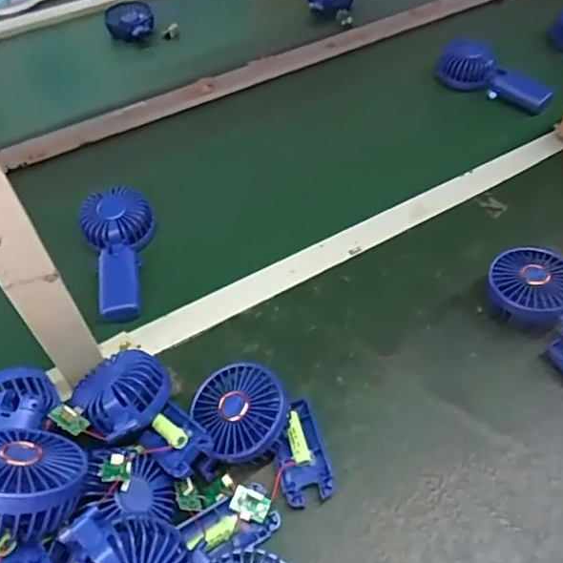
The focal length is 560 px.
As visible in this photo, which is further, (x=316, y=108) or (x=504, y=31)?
(x=504, y=31)

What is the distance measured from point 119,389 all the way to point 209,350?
0.390 ft

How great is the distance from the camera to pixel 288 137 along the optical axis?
0.859 m

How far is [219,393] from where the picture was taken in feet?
1.666

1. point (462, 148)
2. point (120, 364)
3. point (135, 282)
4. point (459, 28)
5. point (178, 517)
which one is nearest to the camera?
point (178, 517)

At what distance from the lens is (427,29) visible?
1.063 meters

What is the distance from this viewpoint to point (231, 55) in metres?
1.064

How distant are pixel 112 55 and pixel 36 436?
33.00 inches

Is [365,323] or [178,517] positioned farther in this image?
[365,323]

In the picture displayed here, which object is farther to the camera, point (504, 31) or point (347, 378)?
point (504, 31)

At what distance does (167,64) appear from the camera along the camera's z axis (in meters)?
1.068

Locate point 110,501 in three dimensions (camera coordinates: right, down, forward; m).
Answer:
(-0.128, 0.164, 0.411)

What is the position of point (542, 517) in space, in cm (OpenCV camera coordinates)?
(21.6, 19.6, 45.7)

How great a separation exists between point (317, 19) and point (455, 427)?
834mm

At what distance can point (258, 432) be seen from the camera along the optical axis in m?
0.469

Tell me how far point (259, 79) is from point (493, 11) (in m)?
0.562

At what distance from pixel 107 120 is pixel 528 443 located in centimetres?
68.8

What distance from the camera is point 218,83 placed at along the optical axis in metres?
0.878

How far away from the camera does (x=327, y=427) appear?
511 millimetres

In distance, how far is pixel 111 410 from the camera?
0.470 metres

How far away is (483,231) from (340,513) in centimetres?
38.8

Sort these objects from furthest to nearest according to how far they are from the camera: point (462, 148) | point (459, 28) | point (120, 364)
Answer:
point (459, 28) > point (462, 148) > point (120, 364)

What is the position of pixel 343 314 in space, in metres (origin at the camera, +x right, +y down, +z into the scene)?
(0.067, 0.036, 0.603)
